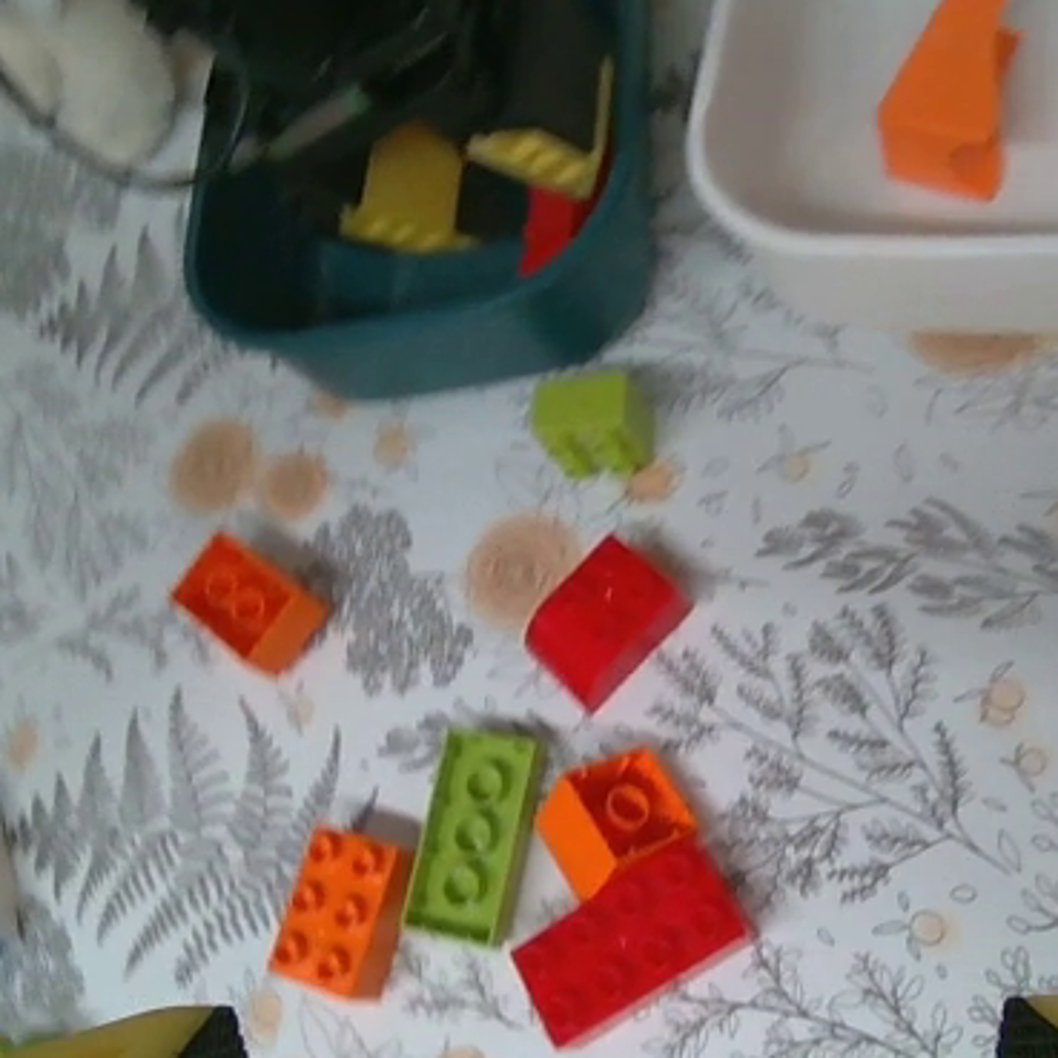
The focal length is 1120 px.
Question: What depth would a depth sensor at the camera report for the orange brick at 336,941? (in cm) A rough figure will do. Answer in JSON.
Answer: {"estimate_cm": 34}

Question: Longest side of the green brick at 477,827 — how long? (in cm) A rough figure will do. Answer in JSON.
Answer: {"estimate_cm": 6}

Question: Teleop here, how wide is the orange brick at 336,941 so I can set the jaws? (in cm) A rough figure will do. Answer in JSON.
Answer: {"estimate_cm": 4}

Question: Planning a pinch grasp: is the orange lego at 230,592 narrower than the 1.4 centimeters finger gap? Answer in JSON.
Answer: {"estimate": false}

